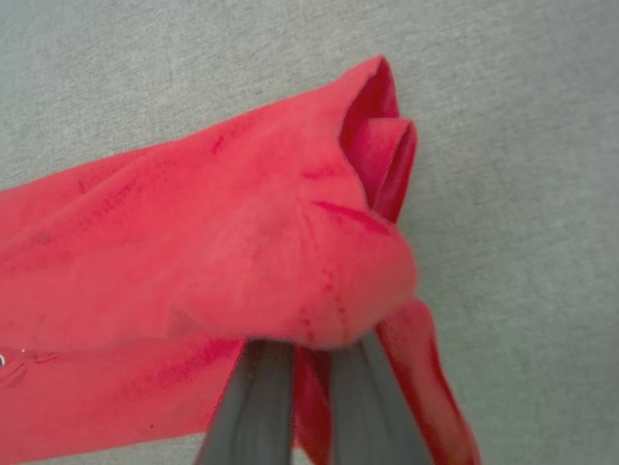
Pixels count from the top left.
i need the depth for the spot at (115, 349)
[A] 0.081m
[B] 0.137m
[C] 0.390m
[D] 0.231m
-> [B]
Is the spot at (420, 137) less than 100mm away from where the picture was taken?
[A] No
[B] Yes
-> [A]
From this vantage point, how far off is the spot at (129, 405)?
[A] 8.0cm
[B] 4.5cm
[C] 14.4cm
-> [C]
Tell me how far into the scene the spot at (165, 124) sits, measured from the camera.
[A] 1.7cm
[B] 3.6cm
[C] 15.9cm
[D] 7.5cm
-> [C]
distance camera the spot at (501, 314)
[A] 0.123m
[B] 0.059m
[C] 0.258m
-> [A]
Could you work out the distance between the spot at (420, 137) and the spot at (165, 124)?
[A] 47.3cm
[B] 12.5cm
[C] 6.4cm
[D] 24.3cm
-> [B]
